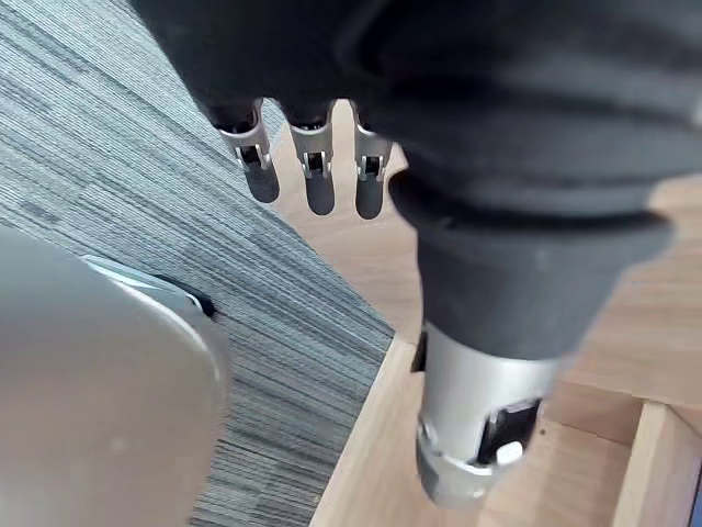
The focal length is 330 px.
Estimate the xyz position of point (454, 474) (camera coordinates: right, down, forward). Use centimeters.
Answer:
(2.2, 4.7, 7.7)

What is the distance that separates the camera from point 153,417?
112mm

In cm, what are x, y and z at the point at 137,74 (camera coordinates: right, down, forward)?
(-34.0, -30.4, 50.9)

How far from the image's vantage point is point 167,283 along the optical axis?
51.3 cm

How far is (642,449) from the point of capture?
31.9 centimetres

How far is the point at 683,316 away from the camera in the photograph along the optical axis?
0.226 metres

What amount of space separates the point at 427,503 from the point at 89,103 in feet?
2.937

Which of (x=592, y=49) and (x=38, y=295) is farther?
(x=38, y=295)

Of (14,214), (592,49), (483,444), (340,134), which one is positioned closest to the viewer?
(592,49)

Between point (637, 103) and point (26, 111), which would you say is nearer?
point (637, 103)

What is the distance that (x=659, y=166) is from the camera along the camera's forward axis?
4.3 centimetres

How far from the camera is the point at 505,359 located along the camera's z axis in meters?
0.060

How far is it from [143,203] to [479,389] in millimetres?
575

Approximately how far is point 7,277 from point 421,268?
0.124m

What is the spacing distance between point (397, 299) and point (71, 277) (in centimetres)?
42.8

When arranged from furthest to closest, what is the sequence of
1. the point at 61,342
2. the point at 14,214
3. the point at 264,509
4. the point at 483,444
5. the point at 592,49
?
1. the point at 264,509
2. the point at 14,214
3. the point at 61,342
4. the point at 483,444
5. the point at 592,49

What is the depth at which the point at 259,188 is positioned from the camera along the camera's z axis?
152mm

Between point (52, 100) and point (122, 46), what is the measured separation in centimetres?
13.1

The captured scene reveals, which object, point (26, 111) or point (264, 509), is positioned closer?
point (26, 111)

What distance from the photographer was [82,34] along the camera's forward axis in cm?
47.6

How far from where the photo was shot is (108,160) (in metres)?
0.484

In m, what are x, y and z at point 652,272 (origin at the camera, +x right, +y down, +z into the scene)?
(0.189, 0.000, 0.215)

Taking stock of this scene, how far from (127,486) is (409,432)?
0.637m
